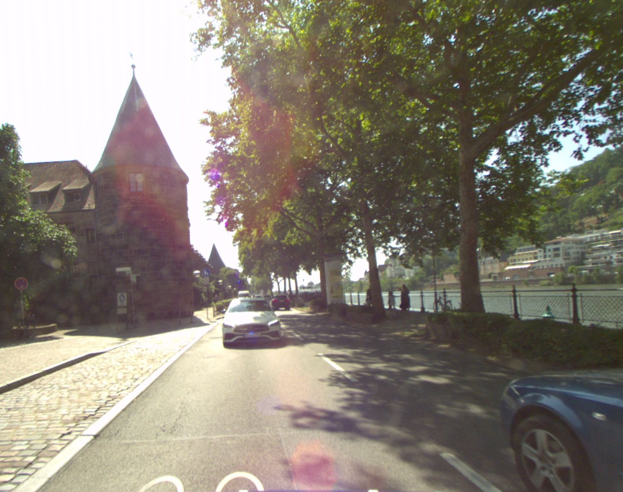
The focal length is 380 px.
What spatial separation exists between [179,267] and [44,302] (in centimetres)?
1204

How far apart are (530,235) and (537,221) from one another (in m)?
0.73

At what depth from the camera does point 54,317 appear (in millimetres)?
25535

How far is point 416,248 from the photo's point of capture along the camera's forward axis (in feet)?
94.6

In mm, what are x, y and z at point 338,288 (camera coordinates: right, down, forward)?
(1735, 3136, 28462)

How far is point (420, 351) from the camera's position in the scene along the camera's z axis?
10433 millimetres

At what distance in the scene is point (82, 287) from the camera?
24597 mm

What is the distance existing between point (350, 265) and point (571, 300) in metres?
24.9

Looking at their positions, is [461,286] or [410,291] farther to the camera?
[410,291]

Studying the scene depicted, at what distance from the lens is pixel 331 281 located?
2852 cm

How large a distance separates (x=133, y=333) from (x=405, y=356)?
13346mm

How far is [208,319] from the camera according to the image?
26117 millimetres

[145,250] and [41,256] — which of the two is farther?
[145,250]

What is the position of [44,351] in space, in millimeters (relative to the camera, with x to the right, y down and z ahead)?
(-8790, 3382, 11012)

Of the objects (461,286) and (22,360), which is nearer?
(22,360)

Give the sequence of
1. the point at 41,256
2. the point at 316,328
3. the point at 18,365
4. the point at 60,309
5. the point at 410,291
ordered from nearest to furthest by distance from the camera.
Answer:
the point at 18,365 < the point at 316,328 < the point at 41,256 < the point at 410,291 < the point at 60,309

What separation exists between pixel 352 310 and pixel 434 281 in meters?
4.17

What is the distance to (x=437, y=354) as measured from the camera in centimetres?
999

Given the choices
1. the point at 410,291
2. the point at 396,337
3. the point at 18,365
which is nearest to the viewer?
the point at 18,365

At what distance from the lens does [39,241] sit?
18.9 metres

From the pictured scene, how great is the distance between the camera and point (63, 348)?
449 inches

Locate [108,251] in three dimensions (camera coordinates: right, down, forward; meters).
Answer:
(-15.40, 0.25, 27.11)

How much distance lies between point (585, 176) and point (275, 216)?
22007 millimetres
